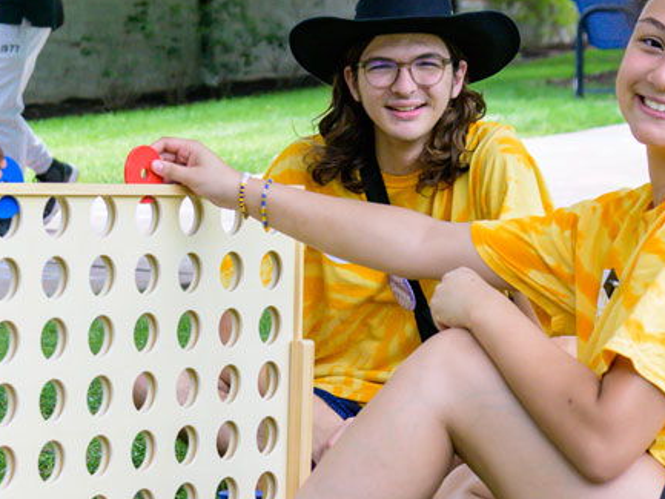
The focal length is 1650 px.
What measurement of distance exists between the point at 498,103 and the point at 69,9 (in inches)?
207

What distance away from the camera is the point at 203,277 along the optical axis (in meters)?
3.09

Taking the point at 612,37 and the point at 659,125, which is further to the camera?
the point at 612,37

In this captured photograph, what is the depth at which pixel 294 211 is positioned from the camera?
3.08 m

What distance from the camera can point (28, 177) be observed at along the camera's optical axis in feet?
35.6

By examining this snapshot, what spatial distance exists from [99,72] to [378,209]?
16550 mm

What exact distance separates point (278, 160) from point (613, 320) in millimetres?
1486

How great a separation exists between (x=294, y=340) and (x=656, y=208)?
91 centimetres

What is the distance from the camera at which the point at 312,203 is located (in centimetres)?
309

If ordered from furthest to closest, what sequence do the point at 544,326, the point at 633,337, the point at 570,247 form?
the point at 544,326 → the point at 570,247 → the point at 633,337

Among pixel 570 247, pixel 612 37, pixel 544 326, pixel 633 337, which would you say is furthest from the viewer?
pixel 612 37

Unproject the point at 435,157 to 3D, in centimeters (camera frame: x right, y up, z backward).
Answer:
(22, 20, -367)

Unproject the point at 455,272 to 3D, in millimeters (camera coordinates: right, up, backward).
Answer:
(190, -36, -2627)

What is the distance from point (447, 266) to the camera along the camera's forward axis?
9.99ft

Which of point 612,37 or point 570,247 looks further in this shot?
point 612,37

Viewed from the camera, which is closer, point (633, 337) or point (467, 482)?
point (633, 337)

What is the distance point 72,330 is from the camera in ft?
9.44

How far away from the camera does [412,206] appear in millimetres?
3745

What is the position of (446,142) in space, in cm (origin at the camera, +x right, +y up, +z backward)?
(25, 23, -367)

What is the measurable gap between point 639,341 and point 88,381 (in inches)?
40.0

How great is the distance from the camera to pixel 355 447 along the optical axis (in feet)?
8.55

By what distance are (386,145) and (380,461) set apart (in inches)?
51.2

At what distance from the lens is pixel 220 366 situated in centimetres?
314
